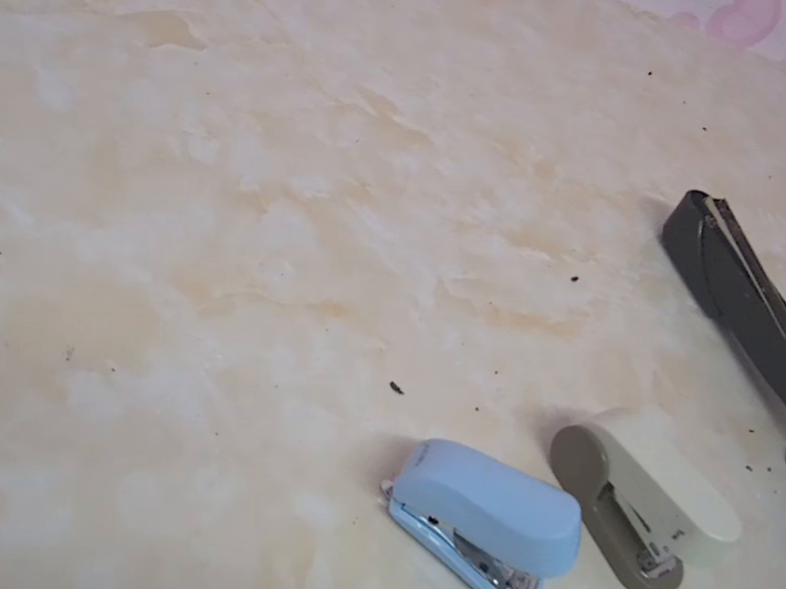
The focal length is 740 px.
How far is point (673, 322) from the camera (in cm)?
37.6
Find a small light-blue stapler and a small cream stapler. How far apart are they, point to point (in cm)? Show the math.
Small light-blue stapler: pixel (489, 519), depth ≈ 23.2 cm
Small cream stapler: pixel (659, 519), depth ≈ 26.5 cm
Offset in the image plane ≈ 6.8 cm
Depth offset = 26.5 − 23.2 = 3.3 cm
Total distance = √(offset in the image plane² + depth offset²) = √(6.8² + 3.3²) = 7.6 cm
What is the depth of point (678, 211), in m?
0.401
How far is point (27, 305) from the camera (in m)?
0.256
